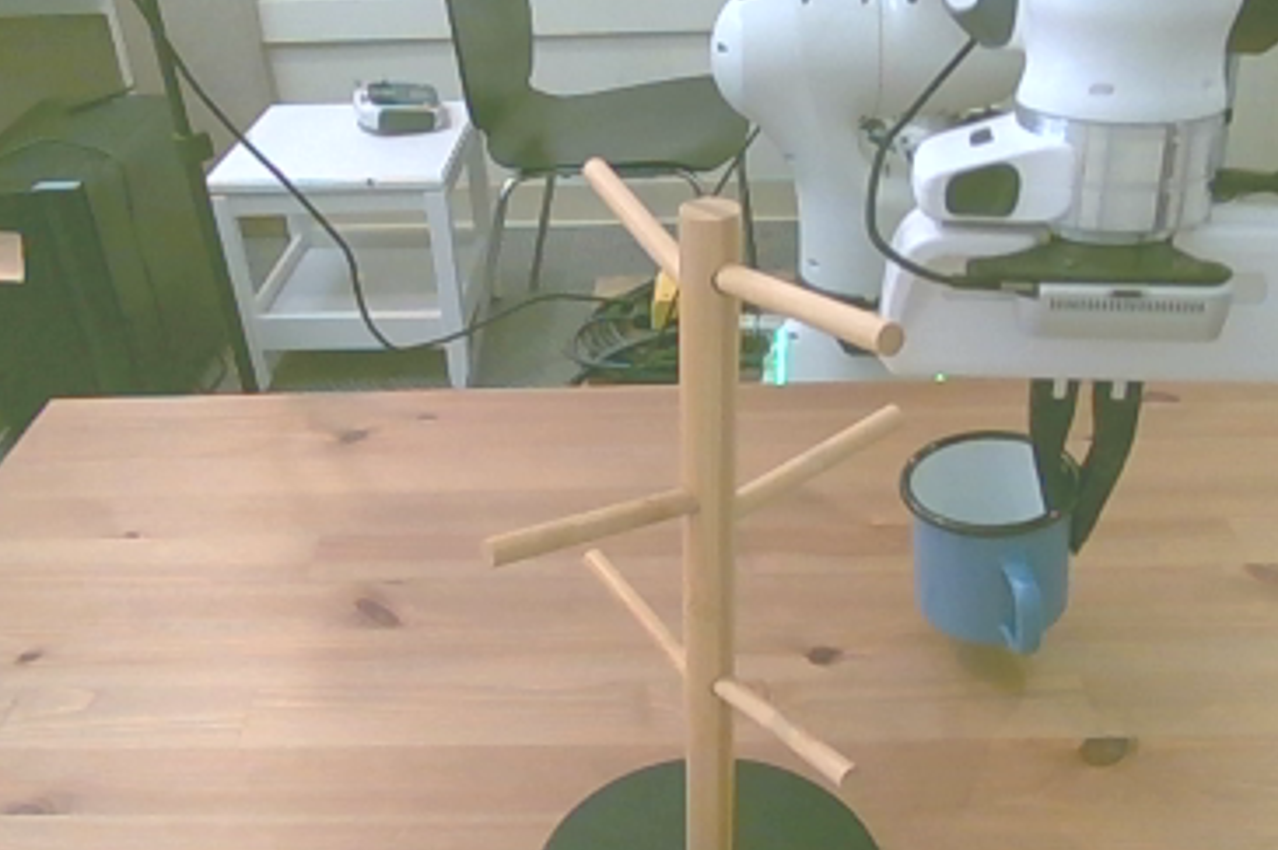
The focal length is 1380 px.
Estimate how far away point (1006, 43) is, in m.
0.612
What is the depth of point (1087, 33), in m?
0.552
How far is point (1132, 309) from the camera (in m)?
0.624
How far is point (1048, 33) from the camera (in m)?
0.566
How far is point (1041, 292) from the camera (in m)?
0.628
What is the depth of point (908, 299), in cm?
63.1
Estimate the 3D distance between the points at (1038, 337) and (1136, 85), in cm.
12.4
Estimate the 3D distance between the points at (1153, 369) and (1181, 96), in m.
0.131
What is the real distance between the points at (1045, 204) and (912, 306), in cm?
7.7
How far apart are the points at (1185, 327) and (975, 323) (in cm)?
9.3
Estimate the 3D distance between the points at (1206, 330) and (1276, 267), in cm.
3.9
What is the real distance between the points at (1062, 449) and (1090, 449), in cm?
1.3
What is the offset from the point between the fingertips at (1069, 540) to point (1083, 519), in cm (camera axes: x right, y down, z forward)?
0.1, -1.1, -1.9
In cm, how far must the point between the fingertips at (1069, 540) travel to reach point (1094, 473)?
4.6
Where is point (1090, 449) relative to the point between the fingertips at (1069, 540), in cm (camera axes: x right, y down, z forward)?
-0.1, -4.6, -3.8
